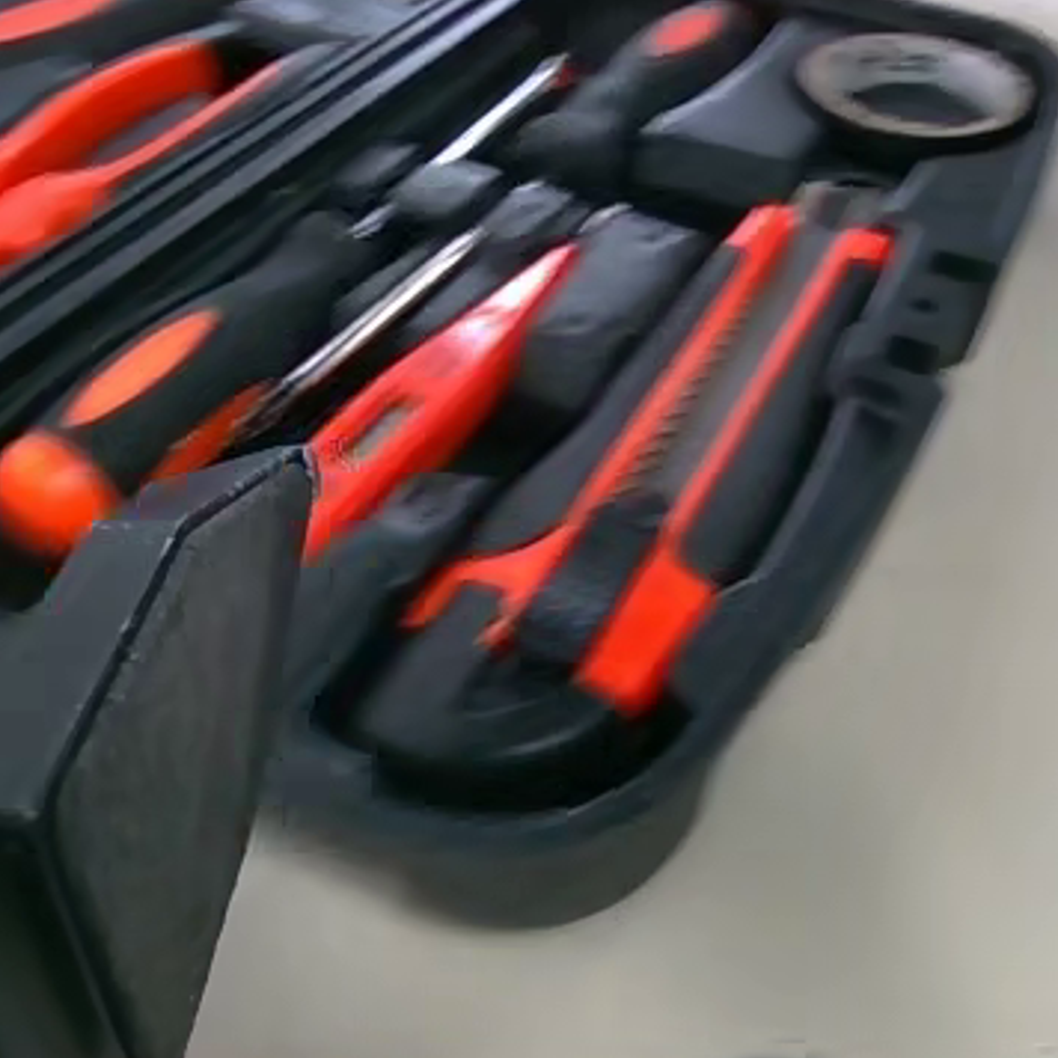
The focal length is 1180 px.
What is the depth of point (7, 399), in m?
0.19
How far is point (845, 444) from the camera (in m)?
0.18
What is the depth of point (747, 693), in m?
0.15
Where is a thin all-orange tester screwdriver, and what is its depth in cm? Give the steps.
Position in the image: (444, 381)
Edge pixels: (408, 351), (471, 434)
Size in pixels = √((471 - 408)² + (434 - 351)²) = 104 px
Physical size ≈ 1.8 cm
Distance from the camera = focal length · physical size / size in pixels = 1180 · 1.8 / 104 = 20.4 cm
